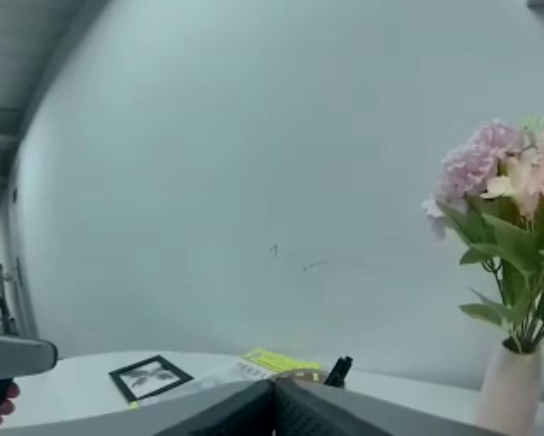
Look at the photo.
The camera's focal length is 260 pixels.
Prompt: Estimate the camera's range to the spot at pixel (250, 288). Answer in millimeters.
Response: 502

Prompt: Is the camera closer to the spot at pixel (319, 245) than to the spot at pixel (395, 286)? Return a boolean.
Response: False

Prompt: What depth does the camera see the spot at pixel (401, 190) at? Answer in millimeters.
Response: 361

Prompt: Is the camera more than 1000 millimetres away from the spot at pixel (216, 249)? Return a boolean.
Response: False

Prompt: Next, the distance between the spot at pixel (319, 245) and the spot at pixel (395, 286). Answer in millimeters.
Response: 138

Prompt: For this image, determine the depth of the spot at pixel (384, 99). Answer in millimeters.
Response: 374

Prompt: what is distance between the spot at pixel (216, 249) and the spot at pixel (384, 99)
Answer in millimeters.
Response: 427

Prompt: Is the spot at pixel (55, 311) out past 2000 millimetres from the camera? Return a boolean.
Response: False

